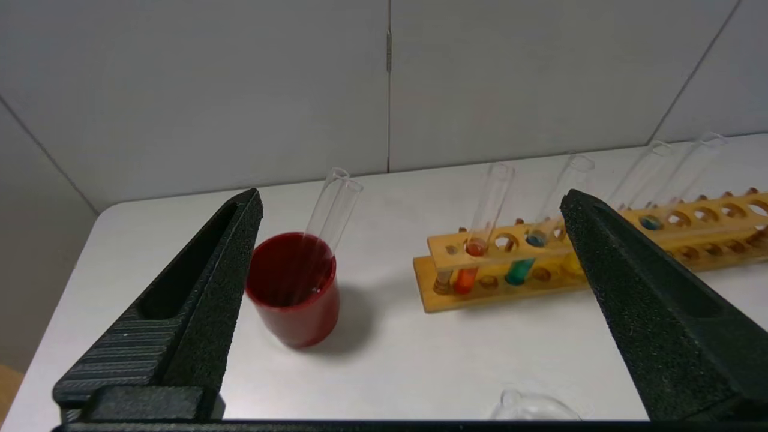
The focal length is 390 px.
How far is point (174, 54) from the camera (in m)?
0.389
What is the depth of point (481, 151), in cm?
55.7
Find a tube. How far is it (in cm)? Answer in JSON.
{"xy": [574, 176], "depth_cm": 52.6}
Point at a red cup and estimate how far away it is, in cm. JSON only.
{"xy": [300, 323], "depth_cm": 34.1}
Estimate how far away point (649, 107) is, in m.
0.540
